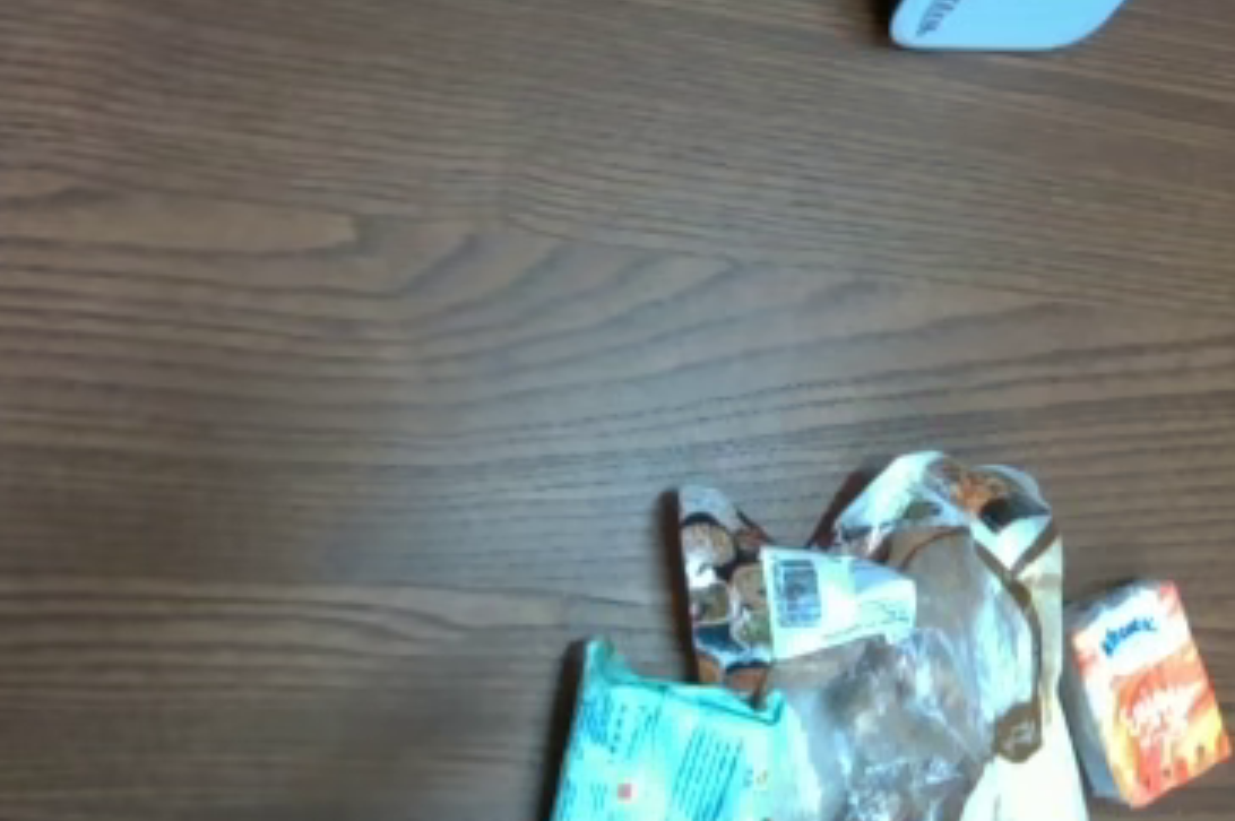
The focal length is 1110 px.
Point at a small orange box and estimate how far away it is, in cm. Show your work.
Position in the image: (1145, 714)
Edges: (1105, 599), (1168, 789)
Size in the image = √((1168 − 1105)² + (789 − 599)²) = 200 px
Real size ≈ 7.7 cm
Depth = focal length × real size / size in the image = 1110 × 7.7 / 200 = 42.7 cm
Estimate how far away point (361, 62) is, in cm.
36.3
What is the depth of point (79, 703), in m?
0.34
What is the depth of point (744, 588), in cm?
36.3
